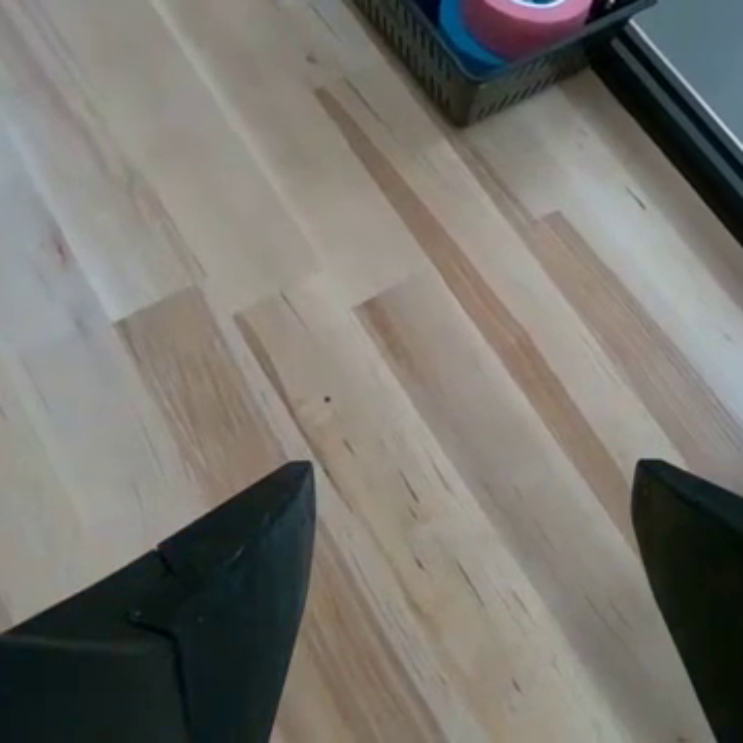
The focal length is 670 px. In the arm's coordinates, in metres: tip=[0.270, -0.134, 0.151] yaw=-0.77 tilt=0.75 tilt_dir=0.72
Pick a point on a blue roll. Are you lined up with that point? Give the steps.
Blue roll: at (479, 60)
Going straight down, the gripper lands at: (414, 574)
Gap right in the picture ≈ 0.025 m
Gap up in the picture ≈ 0.232 m
Picture right, in the arm's axes = (cos(yaw), sin(yaw)) = (cos(-0.77), sin(-0.77)) = (0.718, -0.696)
Picture up, in the arm's axes = (-sin(yaw), cos(yaw)) = (0.696, 0.718)
Move = gap right · picture right + gap up · picture up = 0.025 · (0.718, -0.696) + 0.232 · (0.696, 0.718) = (0.179, 0.149) m
Target = tip + move = (0.270, -0.134) + (0.179, 0.149) = (0.449, 0.015) m
Distance to move = √(0.179² + 0.149²) = 0.233 m
Lined up (within 0.02 m)? 0.233 ≥ 0.02, so no
